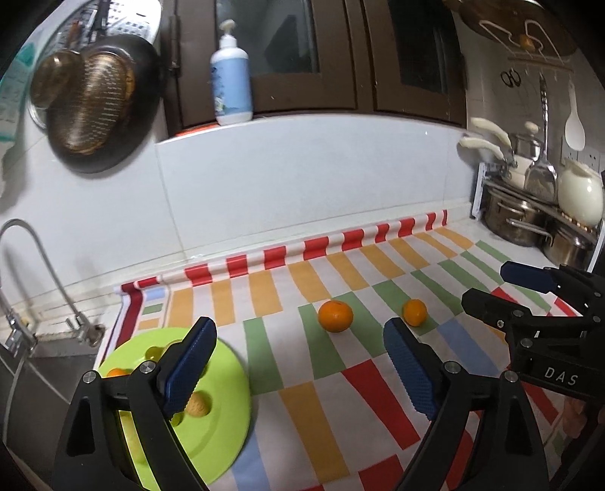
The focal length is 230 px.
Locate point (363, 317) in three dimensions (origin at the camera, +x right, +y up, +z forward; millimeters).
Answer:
(83, -80, 289)

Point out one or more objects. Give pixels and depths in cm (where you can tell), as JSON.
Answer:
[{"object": "tall faucet", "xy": [55, 277]}, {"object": "soap bottle", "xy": [231, 79], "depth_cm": 26.0}, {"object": "lime green plate", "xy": [223, 412], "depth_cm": 17.7}]

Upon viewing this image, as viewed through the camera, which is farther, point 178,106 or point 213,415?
point 178,106

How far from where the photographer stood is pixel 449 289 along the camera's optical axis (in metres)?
0.311

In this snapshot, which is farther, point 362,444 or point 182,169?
point 182,169

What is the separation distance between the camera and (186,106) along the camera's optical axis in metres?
0.305

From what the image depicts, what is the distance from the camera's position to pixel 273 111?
35.8cm

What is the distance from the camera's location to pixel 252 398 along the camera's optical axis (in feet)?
0.664

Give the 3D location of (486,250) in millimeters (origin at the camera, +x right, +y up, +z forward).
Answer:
(387, 13, 369)

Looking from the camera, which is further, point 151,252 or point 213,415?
point 151,252

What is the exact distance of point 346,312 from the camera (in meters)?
0.263

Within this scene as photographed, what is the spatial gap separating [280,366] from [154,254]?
28.5 cm

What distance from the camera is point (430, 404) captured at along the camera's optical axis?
0.190ft

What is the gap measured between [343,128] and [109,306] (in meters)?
0.544

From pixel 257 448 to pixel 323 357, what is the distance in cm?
12.4

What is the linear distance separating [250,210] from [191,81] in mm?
265

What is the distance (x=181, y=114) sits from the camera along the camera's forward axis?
0.309m

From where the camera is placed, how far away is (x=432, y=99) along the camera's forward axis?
1.359 ft
